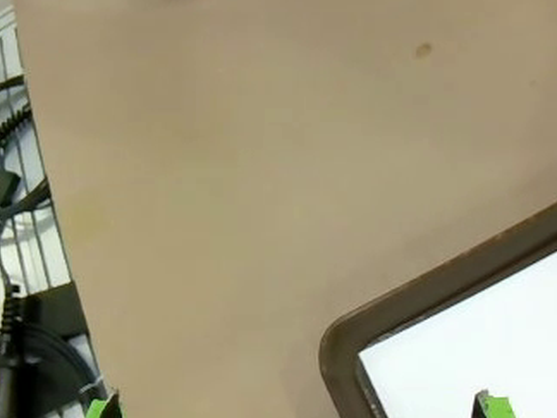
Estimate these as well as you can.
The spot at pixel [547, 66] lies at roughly 482 millimeters from the camera.
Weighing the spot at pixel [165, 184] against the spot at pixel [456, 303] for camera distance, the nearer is the spot at pixel [456, 303].
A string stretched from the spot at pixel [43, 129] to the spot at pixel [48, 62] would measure 87 millimeters.
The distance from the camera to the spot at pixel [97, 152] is 561 millimeters.
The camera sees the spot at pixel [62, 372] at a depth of 625 millimeters.
